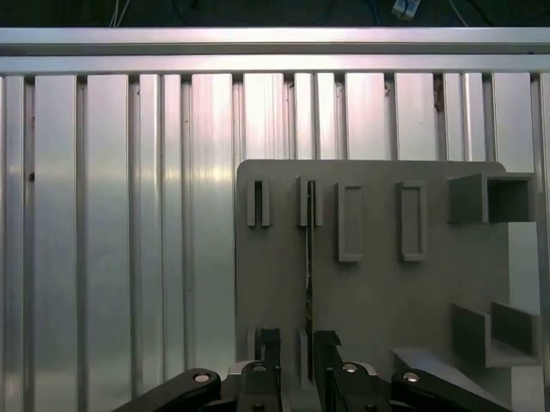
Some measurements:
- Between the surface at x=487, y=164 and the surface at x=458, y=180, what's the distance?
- 1.5 inches
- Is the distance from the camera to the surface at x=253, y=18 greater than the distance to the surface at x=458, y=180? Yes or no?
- yes
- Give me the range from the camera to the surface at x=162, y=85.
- 10.3 inches
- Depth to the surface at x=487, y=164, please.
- 10.3 inches
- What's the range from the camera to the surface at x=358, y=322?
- 9.9 inches
